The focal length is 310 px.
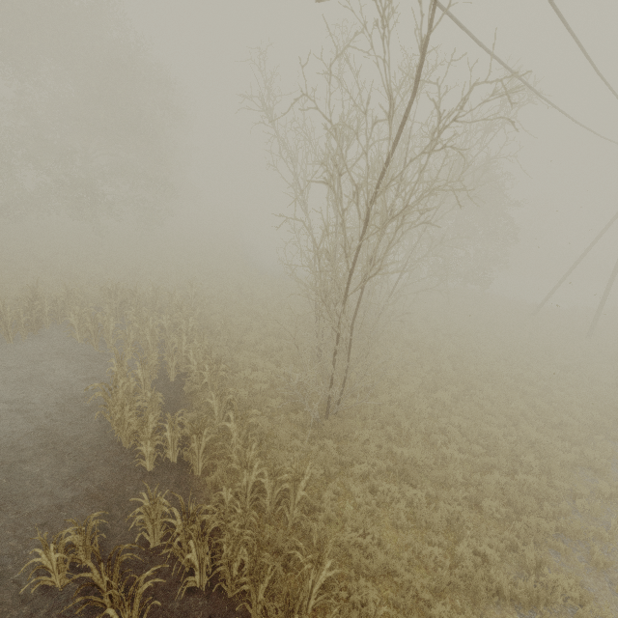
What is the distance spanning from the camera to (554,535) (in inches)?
300

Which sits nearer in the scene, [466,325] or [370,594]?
[370,594]

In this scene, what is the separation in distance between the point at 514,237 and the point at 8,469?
30.6 m

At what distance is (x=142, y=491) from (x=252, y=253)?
27.6 meters

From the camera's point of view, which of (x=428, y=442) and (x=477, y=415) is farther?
(x=477, y=415)

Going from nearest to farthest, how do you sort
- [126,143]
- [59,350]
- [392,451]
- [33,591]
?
[33,591] → [392,451] → [59,350] → [126,143]

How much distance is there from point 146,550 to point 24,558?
216cm

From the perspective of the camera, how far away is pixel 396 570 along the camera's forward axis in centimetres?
623

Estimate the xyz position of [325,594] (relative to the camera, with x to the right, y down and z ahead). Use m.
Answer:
(0.29, 4.96, 5.38)

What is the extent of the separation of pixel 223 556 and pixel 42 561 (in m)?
2.95

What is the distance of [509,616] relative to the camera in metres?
5.95

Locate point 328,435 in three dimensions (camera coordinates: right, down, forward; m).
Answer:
(0.61, 3.89, 9.48)

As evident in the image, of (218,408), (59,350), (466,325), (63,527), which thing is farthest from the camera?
(466,325)

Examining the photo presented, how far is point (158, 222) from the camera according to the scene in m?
29.7

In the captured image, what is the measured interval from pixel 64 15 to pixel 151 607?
1314 inches

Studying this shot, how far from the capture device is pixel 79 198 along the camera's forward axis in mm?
22688

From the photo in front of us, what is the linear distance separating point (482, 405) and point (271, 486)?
9.80 m

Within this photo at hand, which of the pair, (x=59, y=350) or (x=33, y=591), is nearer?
(x=33, y=591)

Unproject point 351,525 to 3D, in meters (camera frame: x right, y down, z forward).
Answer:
(0.95, 4.91, 6.99)

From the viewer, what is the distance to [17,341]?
488 inches

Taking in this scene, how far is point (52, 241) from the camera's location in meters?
25.1

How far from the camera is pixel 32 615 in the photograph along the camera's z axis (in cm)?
519

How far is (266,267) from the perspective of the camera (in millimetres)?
28156
